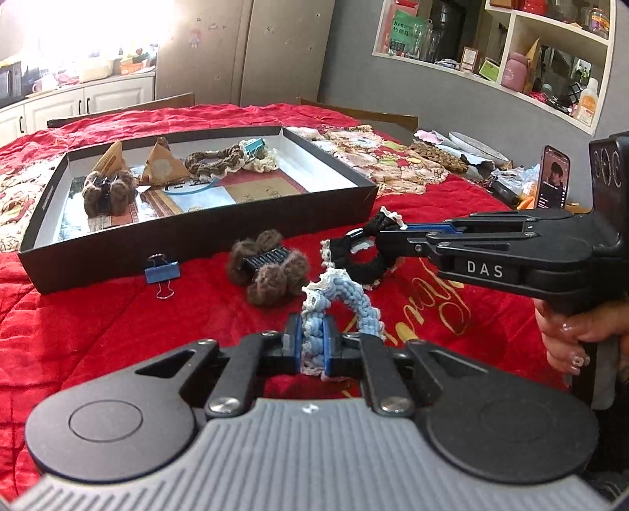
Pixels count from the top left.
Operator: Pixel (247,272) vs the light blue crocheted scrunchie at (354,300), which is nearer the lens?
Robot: The light blue crocheted scrunchie at (354,300).
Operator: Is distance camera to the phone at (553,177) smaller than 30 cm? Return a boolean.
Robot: False
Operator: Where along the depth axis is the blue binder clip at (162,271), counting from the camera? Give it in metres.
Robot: Roughly 0.188 m.
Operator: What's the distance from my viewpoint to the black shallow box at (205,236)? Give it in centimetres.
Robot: Roughly 20.6 cm.
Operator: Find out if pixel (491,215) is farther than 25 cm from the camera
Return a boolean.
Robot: False
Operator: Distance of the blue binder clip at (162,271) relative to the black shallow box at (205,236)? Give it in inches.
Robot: Roughly 1.6 in.
